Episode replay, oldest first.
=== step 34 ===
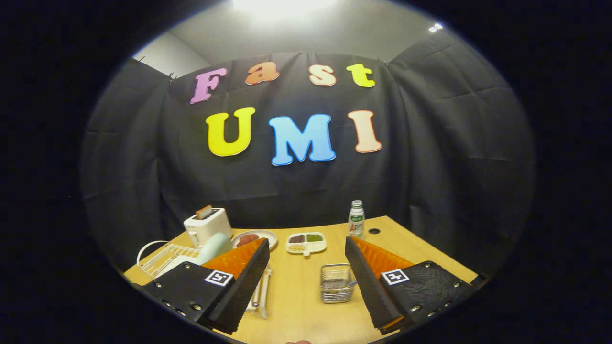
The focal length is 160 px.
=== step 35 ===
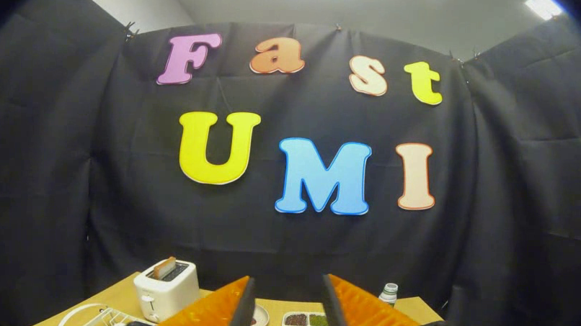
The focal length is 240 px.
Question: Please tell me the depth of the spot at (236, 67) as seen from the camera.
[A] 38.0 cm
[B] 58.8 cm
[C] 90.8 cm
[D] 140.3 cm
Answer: [C]

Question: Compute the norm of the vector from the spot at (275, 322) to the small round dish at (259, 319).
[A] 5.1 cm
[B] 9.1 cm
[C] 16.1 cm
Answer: [A]

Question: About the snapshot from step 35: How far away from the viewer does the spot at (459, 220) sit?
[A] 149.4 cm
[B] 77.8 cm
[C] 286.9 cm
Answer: [B]

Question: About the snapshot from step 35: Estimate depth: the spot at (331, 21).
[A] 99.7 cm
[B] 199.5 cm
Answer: [A]

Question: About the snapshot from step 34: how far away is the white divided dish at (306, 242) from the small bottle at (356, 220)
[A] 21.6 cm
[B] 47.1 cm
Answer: [A]

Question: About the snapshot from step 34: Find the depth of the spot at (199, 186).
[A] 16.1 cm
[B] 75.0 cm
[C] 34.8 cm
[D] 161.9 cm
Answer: [B]

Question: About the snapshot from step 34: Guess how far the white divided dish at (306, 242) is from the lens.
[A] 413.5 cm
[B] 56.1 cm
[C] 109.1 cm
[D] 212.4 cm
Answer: [B]

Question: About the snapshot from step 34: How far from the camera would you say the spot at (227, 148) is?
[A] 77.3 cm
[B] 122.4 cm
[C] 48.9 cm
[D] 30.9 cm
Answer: [A]

